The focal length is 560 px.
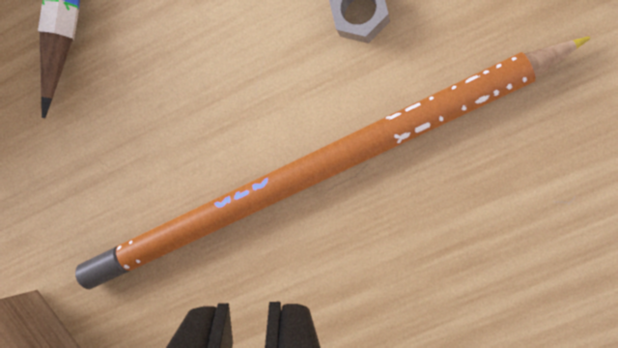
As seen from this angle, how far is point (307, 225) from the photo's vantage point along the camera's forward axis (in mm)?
141

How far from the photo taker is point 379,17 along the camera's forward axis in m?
0.132

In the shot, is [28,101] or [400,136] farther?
[28,101]

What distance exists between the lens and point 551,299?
12.8cm

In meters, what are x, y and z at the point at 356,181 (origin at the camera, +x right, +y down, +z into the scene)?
(0.012, 0.002, 0.139)

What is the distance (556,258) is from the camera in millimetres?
128

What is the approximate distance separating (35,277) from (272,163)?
0.249ft

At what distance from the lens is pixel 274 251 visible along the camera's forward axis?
0.143 metres

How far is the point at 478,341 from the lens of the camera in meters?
0.132

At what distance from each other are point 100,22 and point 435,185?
0.331ft

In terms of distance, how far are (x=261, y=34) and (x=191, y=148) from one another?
0.115ft

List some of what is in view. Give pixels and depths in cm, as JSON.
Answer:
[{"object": "nut", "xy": [362, 30], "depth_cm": 13.3}, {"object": "pen", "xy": [325, 162], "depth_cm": 13.3}]

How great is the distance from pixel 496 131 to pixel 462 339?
5.0 cm

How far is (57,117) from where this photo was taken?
157mm

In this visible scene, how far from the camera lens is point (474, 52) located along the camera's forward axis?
0.134m

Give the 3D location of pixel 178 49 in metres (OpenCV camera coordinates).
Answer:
(-0.035, -0.033, 0.150)

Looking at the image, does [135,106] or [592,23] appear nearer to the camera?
[592,23]
